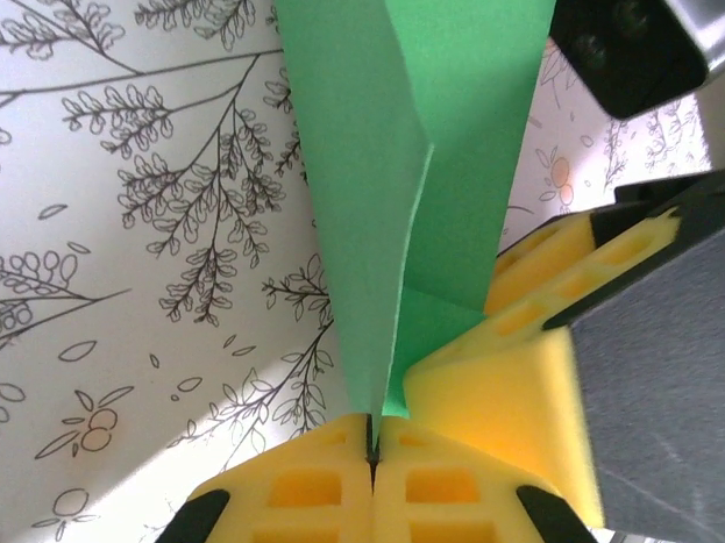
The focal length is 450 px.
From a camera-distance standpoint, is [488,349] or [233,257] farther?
[233,257]

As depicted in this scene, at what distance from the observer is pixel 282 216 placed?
11.2cm

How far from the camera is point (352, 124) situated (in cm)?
9.0

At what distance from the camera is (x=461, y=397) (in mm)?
90

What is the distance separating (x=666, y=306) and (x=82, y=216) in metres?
0.11

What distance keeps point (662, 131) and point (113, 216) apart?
257mm

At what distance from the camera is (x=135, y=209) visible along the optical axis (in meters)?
0.09

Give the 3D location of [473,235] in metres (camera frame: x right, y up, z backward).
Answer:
(0.026, 0.009, -0.107)

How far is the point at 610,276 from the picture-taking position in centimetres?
7.9

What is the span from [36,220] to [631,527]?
0.390 feet

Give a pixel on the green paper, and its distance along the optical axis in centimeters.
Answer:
(371, 168), 8.7 centimeters

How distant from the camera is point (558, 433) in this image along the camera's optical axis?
7.6cm

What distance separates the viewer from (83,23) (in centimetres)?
8.5

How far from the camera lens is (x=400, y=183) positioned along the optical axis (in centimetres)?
8.1

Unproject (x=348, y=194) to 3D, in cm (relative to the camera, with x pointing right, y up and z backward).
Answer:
(-0.3, 1.6, -9.5)

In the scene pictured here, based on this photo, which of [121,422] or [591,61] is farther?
[591,61]

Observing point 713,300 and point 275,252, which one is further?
point 275,252

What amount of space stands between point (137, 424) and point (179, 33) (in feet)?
0.28
